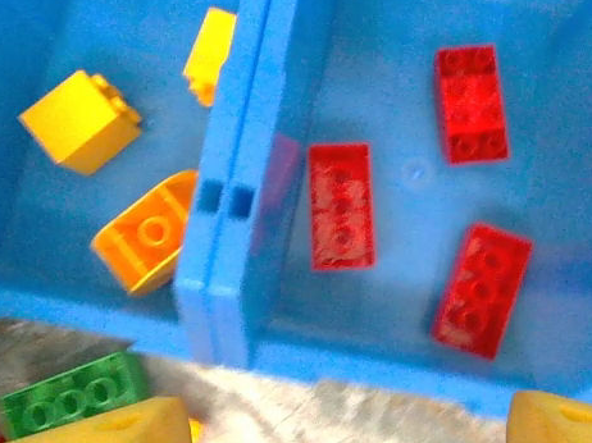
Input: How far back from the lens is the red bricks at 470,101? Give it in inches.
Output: About 10.2 in.
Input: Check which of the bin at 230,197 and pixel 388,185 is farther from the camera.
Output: Pixel 388,185 is the more distant one.
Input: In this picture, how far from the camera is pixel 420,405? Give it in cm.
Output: Maybe 26.5 cm.
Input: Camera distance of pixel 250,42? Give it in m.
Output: Close to 0.177 m.
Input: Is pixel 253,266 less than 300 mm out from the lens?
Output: Yes
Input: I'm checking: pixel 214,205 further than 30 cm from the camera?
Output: No
